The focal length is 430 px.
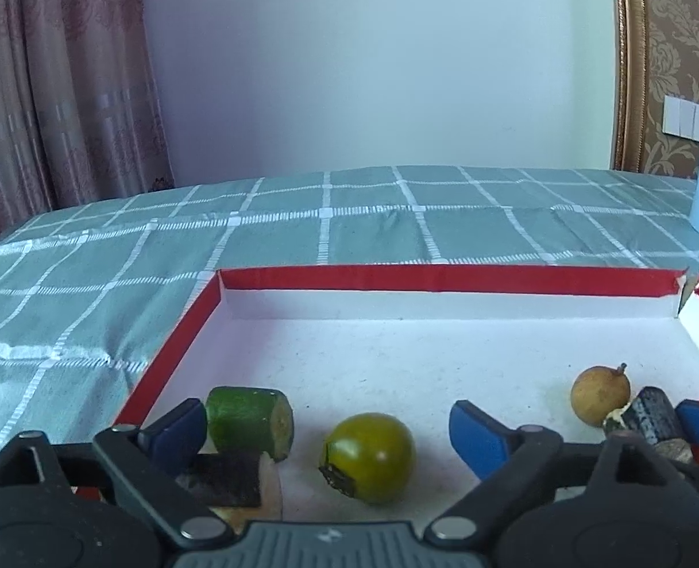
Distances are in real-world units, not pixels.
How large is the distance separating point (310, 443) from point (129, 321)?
0.170m

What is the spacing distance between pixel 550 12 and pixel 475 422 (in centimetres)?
103.4

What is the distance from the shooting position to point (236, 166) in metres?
1.160

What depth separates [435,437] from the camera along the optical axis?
0.176 m

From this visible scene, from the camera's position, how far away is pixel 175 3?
0.935 meters

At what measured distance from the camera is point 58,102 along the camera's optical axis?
72.8cm

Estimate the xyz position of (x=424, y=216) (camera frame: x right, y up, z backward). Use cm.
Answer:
(7.2, 6.4, -40.0)

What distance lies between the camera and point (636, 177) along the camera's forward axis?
1.811 feet

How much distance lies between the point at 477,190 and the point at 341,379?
33.5cm

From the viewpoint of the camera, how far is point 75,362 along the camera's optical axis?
229mm

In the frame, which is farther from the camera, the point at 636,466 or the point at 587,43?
the point at 587,43

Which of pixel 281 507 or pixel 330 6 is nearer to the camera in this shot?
pixel 281 507

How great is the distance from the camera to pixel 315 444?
17.7 centimetres

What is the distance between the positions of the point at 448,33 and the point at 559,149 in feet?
1.268

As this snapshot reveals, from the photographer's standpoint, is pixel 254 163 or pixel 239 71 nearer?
pixel 239 71

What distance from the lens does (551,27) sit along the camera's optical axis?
0.788 metres

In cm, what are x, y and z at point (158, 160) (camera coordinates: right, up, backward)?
(-57.3, 37.9, -116.6)

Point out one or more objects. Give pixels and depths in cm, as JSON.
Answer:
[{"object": "green cucumber chunk", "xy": [249, 420], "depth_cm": 15.6}, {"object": "green round fruit", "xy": [370, 464], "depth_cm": 13.9}, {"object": "red-rimmed white tray", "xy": [432, 277], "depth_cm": 24.5}, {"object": "green checked tablecloth", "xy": [111, 282], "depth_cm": 32.2}]
